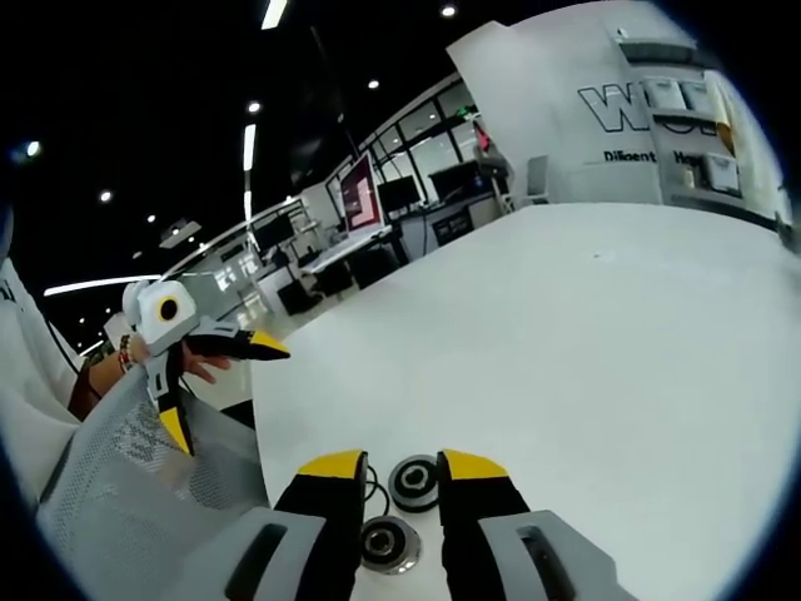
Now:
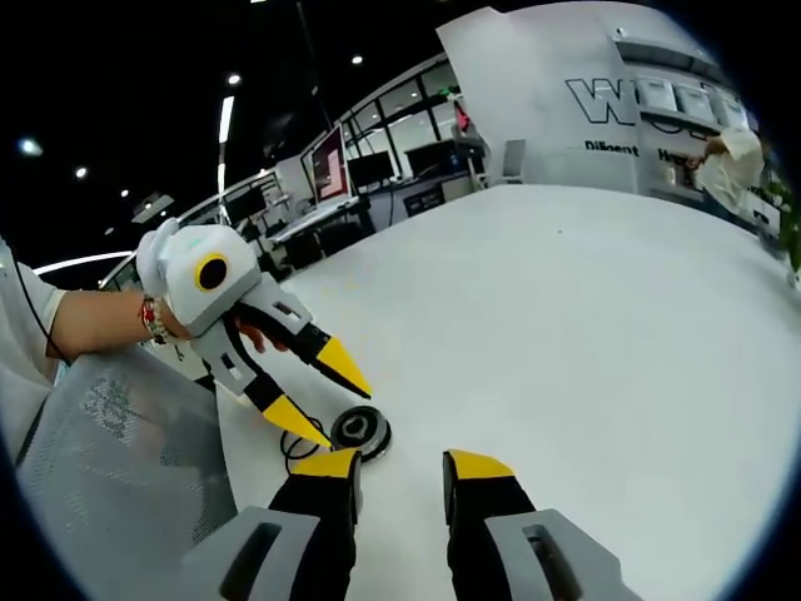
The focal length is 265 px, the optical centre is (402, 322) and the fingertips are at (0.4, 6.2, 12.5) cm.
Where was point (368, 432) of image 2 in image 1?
[428, 484]
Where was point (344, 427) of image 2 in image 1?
[403, 478]
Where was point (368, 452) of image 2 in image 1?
[428, 502]
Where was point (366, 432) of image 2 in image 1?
[426, 484]
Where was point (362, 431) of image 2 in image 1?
[422, 482]
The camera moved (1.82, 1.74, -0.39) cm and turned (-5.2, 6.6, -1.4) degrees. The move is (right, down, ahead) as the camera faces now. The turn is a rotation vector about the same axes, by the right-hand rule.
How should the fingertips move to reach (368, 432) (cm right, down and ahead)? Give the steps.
Same point in image 1: (428, 484)
Lens distortion: too large to triangulate
Depth ≈ 16.5 cm
Right of the camera ≈ -2.3 cm
Down from the camera ≈ 7.3 cm
Offset = (right, down, depth) − fingertips = (-2.3, 7.3, 16.5) − (0.4, 6.2, 12.5) = (-2.7, 1.1, 4.0) cm
Between the fingers? no
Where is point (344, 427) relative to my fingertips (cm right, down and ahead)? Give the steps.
Same point in image 1: (403, 478)
Lens distortion: too large to triangulate
Depth ≈ 17.3 cm
Right of the camera ≈ -4.1 cm
Down from the camera ≈ 7.4 cm
Offset = (right, down, depth) − fingertips = (-4.1, 7.4, 17.3) − (0.4, 6.2, 12.5) = (-4.5, 1.2, 4.8) cm
Between the fingers? no
